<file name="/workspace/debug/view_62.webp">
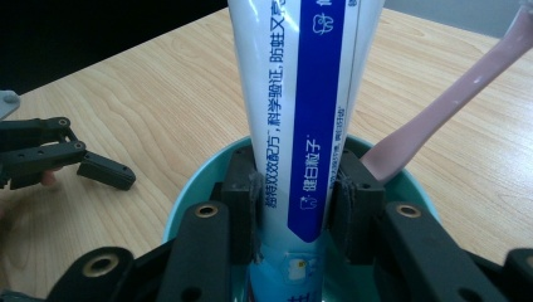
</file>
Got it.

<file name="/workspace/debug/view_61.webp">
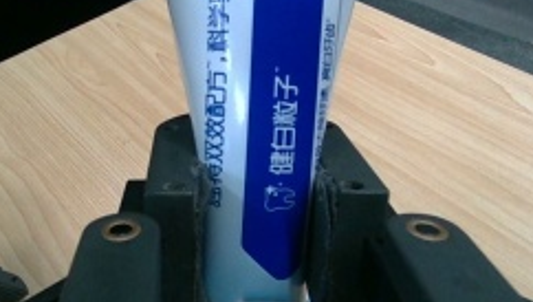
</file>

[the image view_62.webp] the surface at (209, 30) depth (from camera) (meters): 0.412
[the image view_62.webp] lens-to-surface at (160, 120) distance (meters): 0.284
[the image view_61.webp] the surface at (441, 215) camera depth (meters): 0.327
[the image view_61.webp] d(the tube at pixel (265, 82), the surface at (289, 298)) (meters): 0.039
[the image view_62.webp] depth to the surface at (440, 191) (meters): 0.198
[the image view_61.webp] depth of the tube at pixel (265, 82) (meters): 0.075
